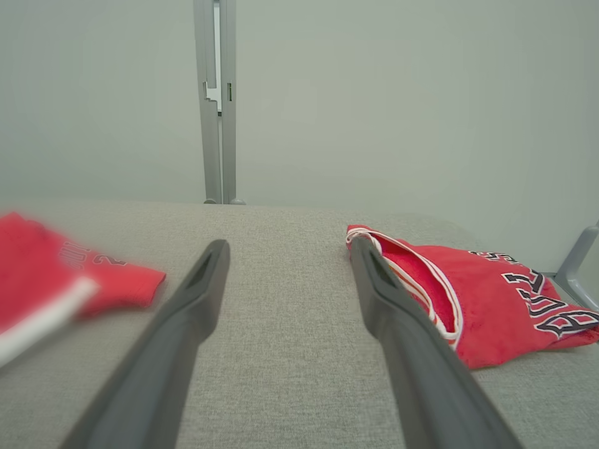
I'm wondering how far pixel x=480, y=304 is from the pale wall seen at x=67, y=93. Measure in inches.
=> About 31.5 inches, straight-line.
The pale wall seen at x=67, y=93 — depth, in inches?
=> Maybe 23.6 inches.
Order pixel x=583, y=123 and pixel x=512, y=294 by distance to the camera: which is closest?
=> Looks like pixel x=512, y=294.
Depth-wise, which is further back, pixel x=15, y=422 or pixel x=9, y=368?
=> It would be pixel x=9, y=368.
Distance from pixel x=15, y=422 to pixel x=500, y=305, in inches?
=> Best guess: 14.4 inches.
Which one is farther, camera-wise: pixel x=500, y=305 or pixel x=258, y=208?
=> pixel x=258, y=208
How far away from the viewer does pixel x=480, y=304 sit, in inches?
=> About 10.9 inches.
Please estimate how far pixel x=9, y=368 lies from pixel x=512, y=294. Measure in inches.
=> That's roughly 15.9 inches.
